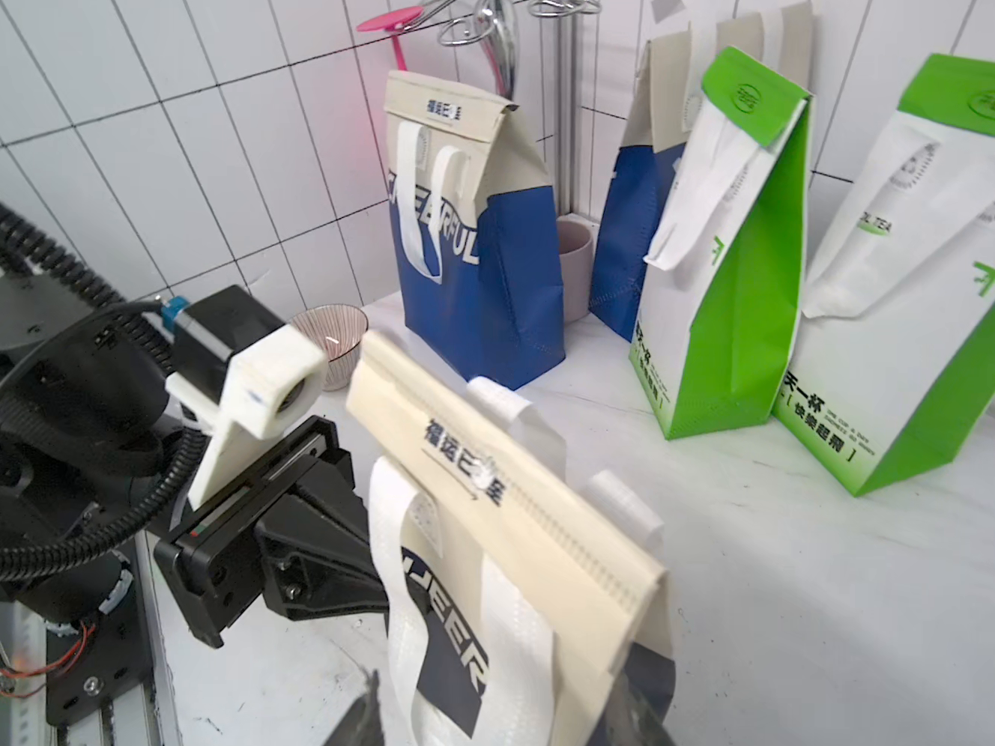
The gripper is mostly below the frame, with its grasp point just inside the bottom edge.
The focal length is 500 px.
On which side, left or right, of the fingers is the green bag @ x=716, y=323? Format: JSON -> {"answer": "right"}
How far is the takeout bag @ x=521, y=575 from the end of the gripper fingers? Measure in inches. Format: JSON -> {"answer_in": 1.4}
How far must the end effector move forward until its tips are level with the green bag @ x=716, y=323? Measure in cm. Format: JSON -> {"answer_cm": 33.3}
